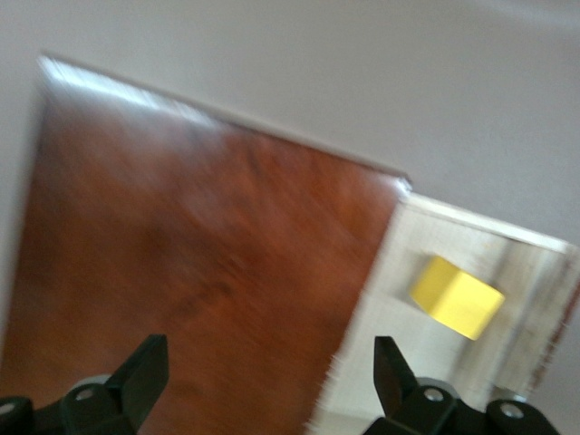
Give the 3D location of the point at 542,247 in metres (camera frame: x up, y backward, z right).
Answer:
(-0.024, -0.316, 0.227)

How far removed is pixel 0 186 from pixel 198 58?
12.51 inches

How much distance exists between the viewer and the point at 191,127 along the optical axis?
0.781ft

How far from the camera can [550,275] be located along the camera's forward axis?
311 millimetres

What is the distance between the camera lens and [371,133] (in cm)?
43.9

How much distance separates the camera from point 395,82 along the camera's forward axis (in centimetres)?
42.8

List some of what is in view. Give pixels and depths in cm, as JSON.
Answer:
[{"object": "block", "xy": [456, 297], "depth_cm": 30.5}]

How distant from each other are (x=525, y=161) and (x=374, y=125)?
0.20 m

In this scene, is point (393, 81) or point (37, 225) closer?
point (37, 225)

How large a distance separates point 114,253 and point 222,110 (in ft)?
0.82

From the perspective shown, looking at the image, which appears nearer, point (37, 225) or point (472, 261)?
point (37, 225)

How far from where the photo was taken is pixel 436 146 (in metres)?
0.44

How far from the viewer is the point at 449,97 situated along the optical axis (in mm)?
429

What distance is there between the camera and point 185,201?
24.8 cm

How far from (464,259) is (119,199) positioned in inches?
12.66

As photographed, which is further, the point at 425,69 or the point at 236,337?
the point at 425,69

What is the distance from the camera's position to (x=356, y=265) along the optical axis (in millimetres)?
255

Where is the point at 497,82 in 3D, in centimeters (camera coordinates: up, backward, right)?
(17.0, -42.5, 24.9)
